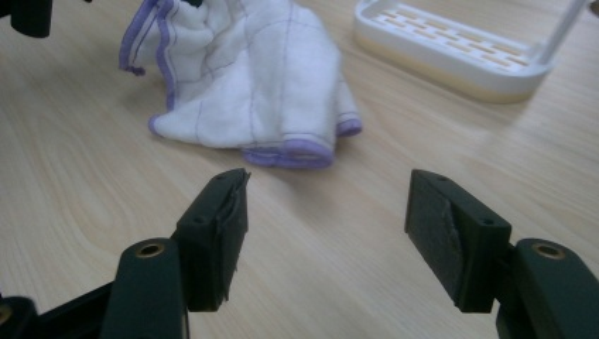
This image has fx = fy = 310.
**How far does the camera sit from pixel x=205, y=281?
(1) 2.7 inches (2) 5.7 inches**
(1)

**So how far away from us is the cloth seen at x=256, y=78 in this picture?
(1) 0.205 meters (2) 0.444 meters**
(1)

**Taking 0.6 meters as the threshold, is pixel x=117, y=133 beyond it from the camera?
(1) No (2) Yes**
(1)

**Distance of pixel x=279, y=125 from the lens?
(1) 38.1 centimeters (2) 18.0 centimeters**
(2)

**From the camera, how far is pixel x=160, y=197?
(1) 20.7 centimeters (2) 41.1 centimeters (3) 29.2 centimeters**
(1)

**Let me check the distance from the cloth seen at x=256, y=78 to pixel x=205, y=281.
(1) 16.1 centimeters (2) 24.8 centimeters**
(1)

